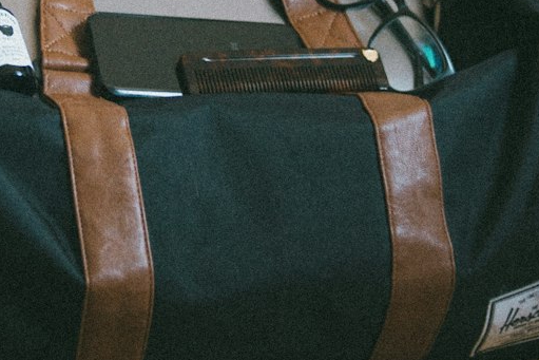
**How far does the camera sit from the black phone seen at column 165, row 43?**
Roughly 1.53 meters.

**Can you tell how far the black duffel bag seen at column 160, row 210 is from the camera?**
Roughly 1.40 meters.

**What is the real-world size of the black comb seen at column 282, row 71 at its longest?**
Roughly 0.13 meters.

